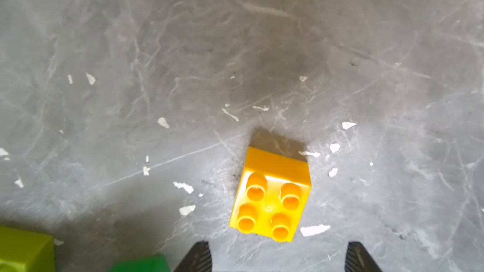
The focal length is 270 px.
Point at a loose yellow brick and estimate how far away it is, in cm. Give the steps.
Pixel: (270, 194)
Endpoints: (239, 186), (306, 203)
Apparent size = sqrt((306 - 239)^2 + (203 - 186)^2) = 69 px
Physical size: about 3.1 cm
Depth = focal length * physical size / apparent size = 270 * 3.1 / 69 = 12.1 cm
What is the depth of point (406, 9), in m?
0.12
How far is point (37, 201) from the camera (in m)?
0.15
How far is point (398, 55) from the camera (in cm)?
12.7
